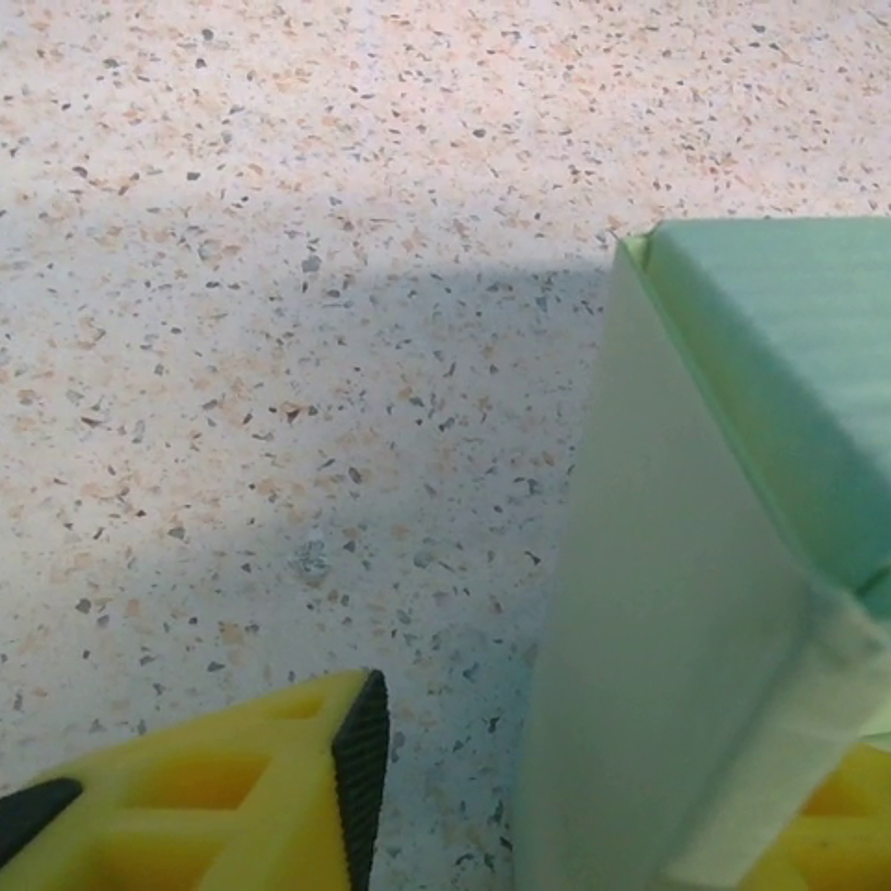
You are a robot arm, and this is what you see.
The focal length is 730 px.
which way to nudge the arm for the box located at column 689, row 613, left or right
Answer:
The answer is right.
